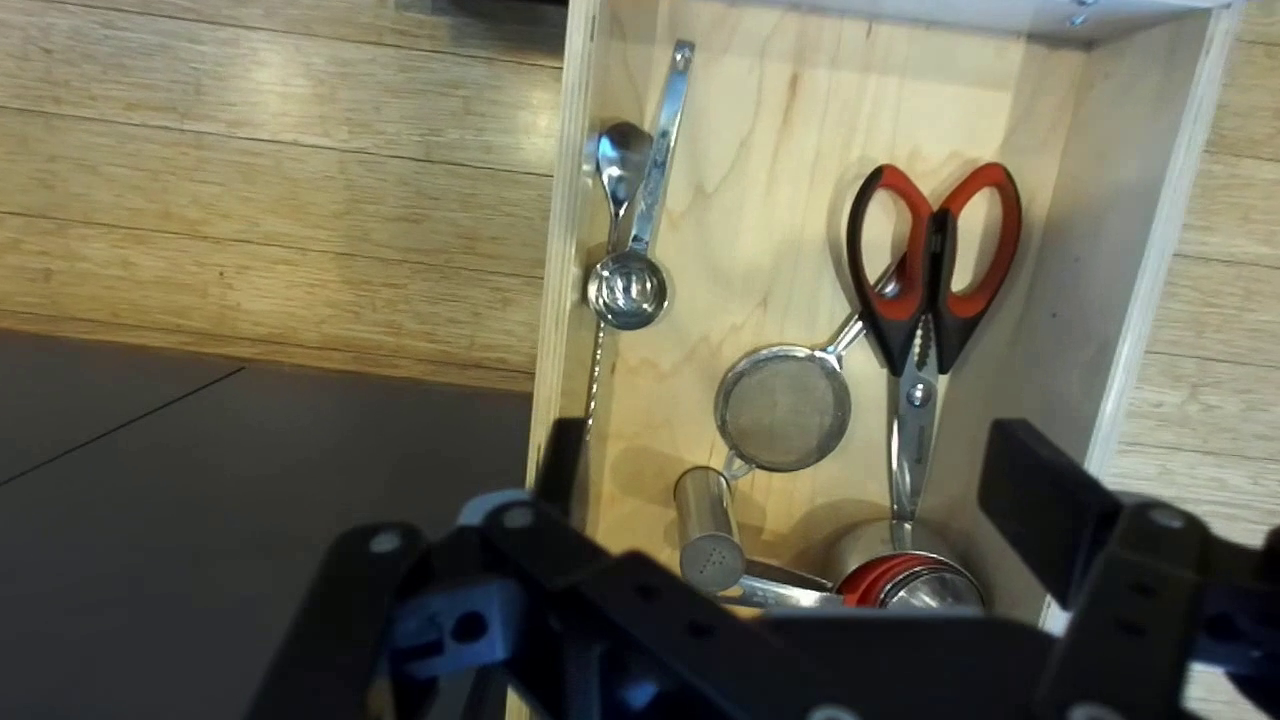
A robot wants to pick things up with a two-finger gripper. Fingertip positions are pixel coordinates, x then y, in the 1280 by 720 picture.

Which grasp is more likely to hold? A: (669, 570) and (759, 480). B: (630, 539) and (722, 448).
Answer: A

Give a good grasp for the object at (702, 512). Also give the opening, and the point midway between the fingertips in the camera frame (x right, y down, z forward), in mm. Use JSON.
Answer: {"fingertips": [[667, 517], [752, 541]], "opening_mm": 47, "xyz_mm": [34, 87, 381]}

